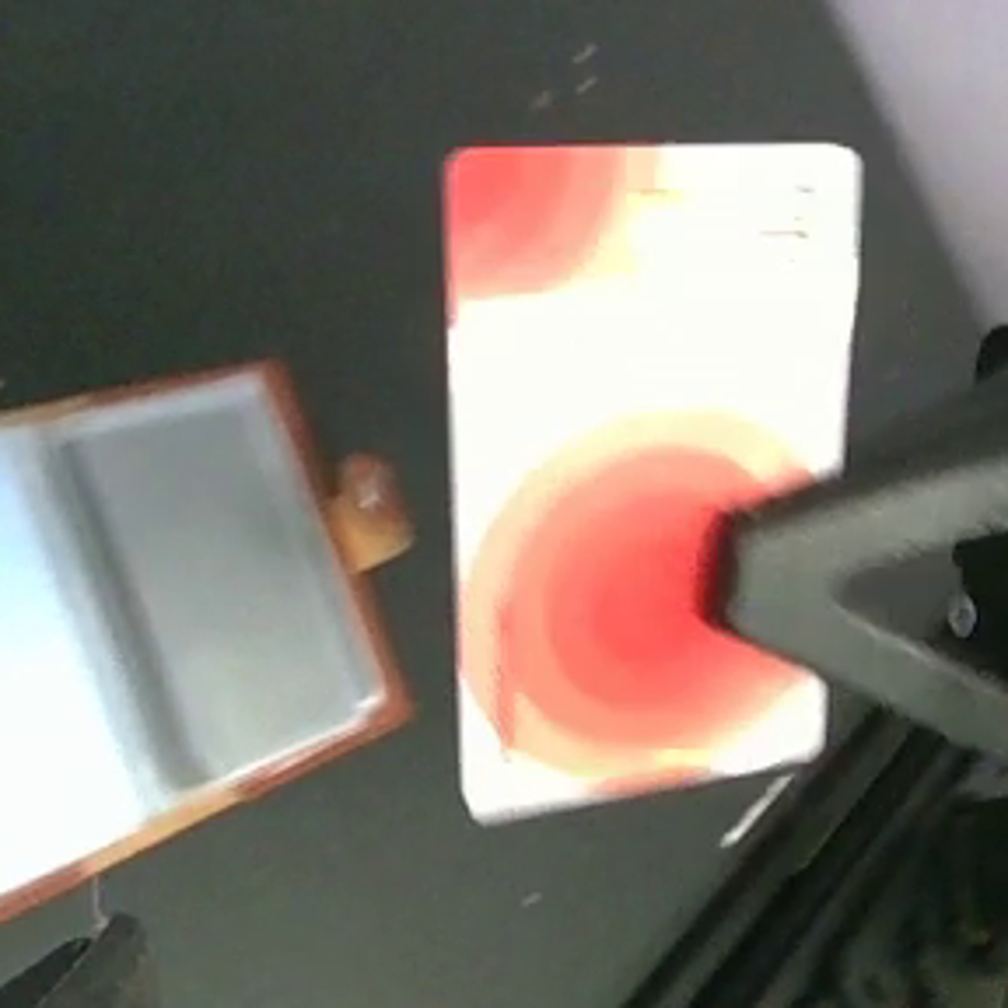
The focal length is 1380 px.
1. If the card holder at pixel column 194, row 533 and the outermost red-and-white card at pixel column 652, row 299 were moved into a crowded drawer, which would need the smaller clear patch, the outermost red-and-white card at pixel column 652, row 299 or the card holder at pixel column 194, row 533?
The outermost red-and-white card.
2. Is a small cleared corner of the counter enough for the card holder at pixel column 194, row 533 if it's enough for the outermost red-and-white card at pixel column 652, row 299?
No.
